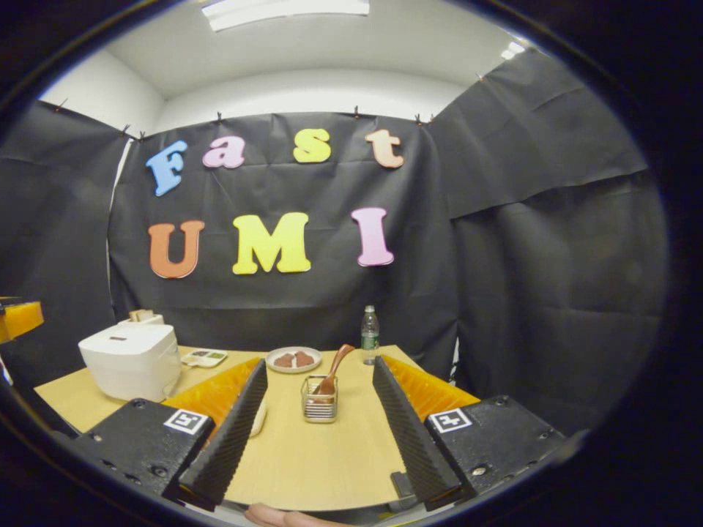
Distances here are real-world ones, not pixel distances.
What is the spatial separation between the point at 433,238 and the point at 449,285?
0.276 m

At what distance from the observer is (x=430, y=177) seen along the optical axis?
1.151 meters

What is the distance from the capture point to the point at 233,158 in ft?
3.186

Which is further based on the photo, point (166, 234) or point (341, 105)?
point (341, 105)

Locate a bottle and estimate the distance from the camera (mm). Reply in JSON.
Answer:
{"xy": [370, 336], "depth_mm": 754}

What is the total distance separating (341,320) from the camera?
3.355 feet

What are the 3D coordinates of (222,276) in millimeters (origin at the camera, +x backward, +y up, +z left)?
(-935, -64, 570)

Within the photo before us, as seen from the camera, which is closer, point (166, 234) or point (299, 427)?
point (299, 427)

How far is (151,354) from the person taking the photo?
33.3 centimetres

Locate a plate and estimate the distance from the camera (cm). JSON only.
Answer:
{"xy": [294, 359], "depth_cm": 75.1}

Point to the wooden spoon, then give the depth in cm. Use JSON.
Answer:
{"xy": [334, 369], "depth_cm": 48.8}

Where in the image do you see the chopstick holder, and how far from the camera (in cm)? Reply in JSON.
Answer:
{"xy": [319, 399], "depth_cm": 41.1}

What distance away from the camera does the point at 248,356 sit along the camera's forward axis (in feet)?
2.532

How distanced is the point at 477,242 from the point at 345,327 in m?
0.754

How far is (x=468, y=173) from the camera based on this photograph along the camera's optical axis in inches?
37.79

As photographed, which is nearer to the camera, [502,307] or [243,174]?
[502,307]

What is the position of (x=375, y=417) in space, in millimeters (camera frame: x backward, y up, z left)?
(-414, -383, -68)

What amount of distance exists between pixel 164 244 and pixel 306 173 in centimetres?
79.6

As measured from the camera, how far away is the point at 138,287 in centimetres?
77.4

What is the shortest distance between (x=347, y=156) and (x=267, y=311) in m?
0.945

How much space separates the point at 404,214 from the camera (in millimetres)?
1103
